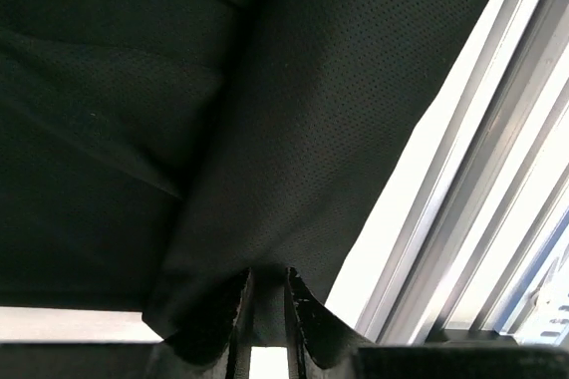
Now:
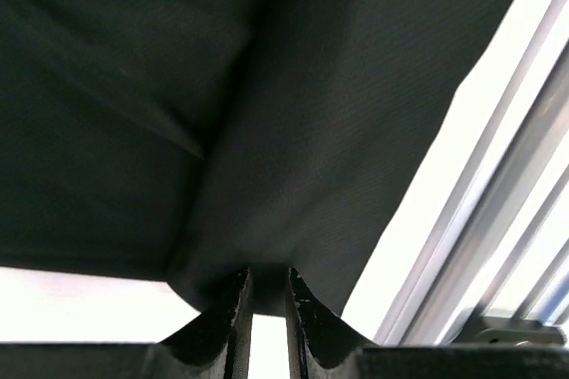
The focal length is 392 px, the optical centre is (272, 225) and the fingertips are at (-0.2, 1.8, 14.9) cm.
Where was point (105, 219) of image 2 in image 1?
[81, 256]
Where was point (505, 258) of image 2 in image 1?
[462, 270]
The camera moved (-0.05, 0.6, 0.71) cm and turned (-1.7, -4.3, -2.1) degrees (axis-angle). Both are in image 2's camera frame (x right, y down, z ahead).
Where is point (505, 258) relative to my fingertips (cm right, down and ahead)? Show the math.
Same point in image 1: (462, 270)
Lens distortion: small
Corrected for the turn = (462, 270) rotated by (1.7, 4.3, 2.1) degrees = (497, 268)
Shift in y = 268 − 258 = 10 px
Pixels from centre = 268 − 225 = 43 px
Depth = (focal length × move down − pixels from centre × move ahead) ÷ shift = (392 × 0.6 − 43 × 0.71) ÷ 10 = (235.2 − 30.53) ÷ 10 = 204.67 ÷ 10 = 20.5 cm
Right of the camera ≈ 12.4 cm
Down from the camera ≈ 1.8 cm
From the fingertips = (right, down, depth) − fingertips = (12.4, 1.8, 20.5) − (-0.2, 1.8, 14.9) = (12.6, 0.0, 5.6) cm
Between the fingers? no
